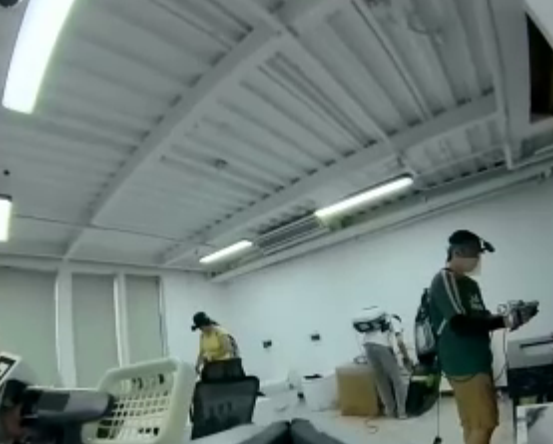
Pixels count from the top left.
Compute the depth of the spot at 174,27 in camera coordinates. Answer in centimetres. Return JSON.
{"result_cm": 156.7}

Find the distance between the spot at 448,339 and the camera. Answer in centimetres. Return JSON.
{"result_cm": 142.8}

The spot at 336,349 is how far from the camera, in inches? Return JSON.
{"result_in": 165.8}

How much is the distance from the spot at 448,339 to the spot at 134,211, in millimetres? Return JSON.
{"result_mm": 3511}

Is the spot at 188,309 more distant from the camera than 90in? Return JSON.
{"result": true}

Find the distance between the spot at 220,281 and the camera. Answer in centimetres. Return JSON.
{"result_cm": 524.8}

